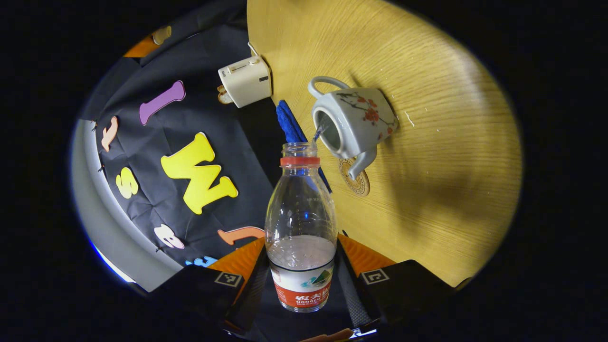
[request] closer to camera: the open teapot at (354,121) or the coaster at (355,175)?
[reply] The open teapot
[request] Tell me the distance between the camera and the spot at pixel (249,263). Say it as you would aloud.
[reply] Eighty-two millimetres
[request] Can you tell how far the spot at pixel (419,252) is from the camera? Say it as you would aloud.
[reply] One hundred twenty-nine millimetres
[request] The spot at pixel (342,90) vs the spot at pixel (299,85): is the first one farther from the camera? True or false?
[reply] False
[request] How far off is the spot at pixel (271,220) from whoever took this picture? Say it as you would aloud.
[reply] Ninety-five millimetres
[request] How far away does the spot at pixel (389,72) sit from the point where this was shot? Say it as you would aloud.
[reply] Seventy-one millimetres
